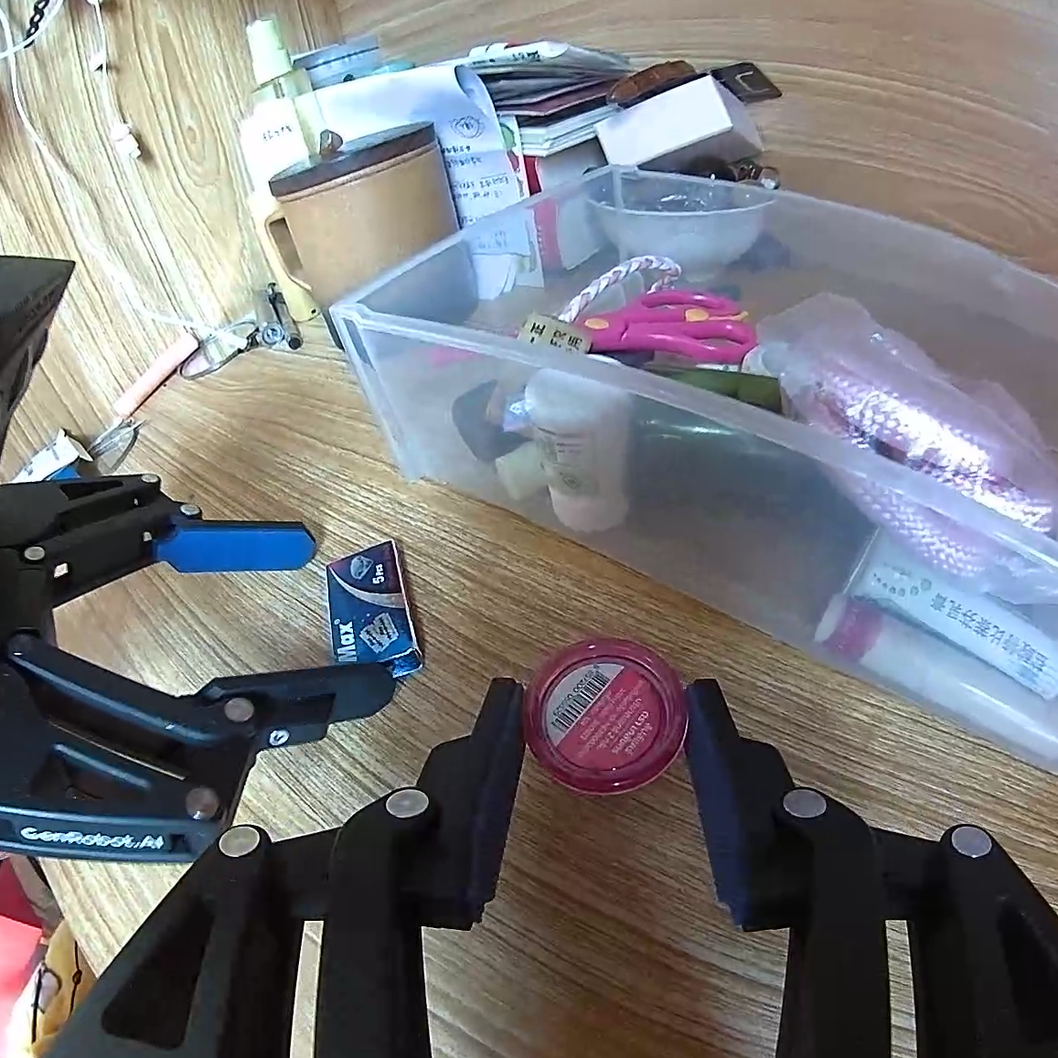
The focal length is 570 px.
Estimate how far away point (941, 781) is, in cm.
12.1
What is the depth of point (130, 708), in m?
0.086
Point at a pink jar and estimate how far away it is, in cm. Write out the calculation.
Pixel: (606, 716)
Edge pixels: (605, 637), (605, 795)
Size in the image = 795 - 637 = 158 px
Actual size: about 3.5 cm
Depth = focal length * actual size / size in the image = 570 * 3.5 / 158 = 12.6 cm
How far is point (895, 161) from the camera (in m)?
0.230
